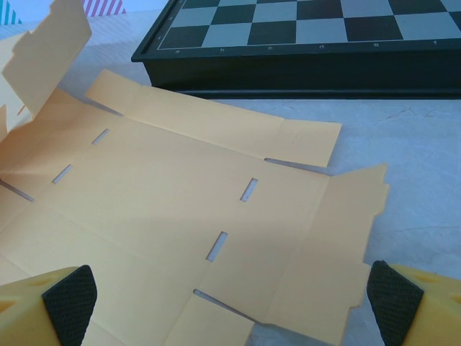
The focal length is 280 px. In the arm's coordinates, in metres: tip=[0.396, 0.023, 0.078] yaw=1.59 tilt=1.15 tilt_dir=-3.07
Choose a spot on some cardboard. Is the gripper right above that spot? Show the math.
Cardboard: at (142, 202)
Going straight down, the gripper lands at: (246, 325)
Gap right in the picture ≈ -0.069 m
Gap up in the picture ≈ 0.080 m
Picture right, in the arm's axes = (cos(yaw), sin(yaw)) = (cos(1.59), sin(1.59)) = (-0.019, 1.000)
Picture up, in the arm's axes = (-sin(yaw), cos(yaw)) = (-1.000, -0.019)
Move = gap right × picture right + gap up × picture up = -0.069 × (-0.019, 1.000) + 0.080 × (-1.000, -0.019) = (-0.079, -0.071) m
New position = tip + move = (0.396, 0.023) + (-0.079, -0.071) = (0.317, -0.048) m
Length of the move = √((-0.079)² + (-0.071)²) = 0.106 m
Lined up (within 0.02 m)? 0.106 ≥ 0.02, so no
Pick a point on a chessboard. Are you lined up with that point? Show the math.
Chessboard: at (207, 48)
Going straight down, the gripper lands at: (246, 325)
Gap right in the picture ≈ -0.021 m
Gap up in the picture ≈ 0.203 m
Picture right, in the arm's axes = (cos(yaw), sin(yaw)) = (cos(1.59), sin(1.59)) = (-0.019, 1.000)
Picture up, in the arm's axes = (-sin(yaw), cos(yaw)) = (-1.000, -0.019)
Move = gap right × picture right + gap up × picture up = -0.021 × (-0.019, 1.000) + 0.203 × (-1.000, -0.019) = (-0.203, -0.025) m
New position = tip + move = (0.396, 0.023) + (-0.203, -0.025) = (0.193, -0.002) m
Length of the move = √((-0.203)² + (-0.025)²) = 0.205 m
Lined up (within 0.02 m)? 0.205 ≥ 0.02, so no
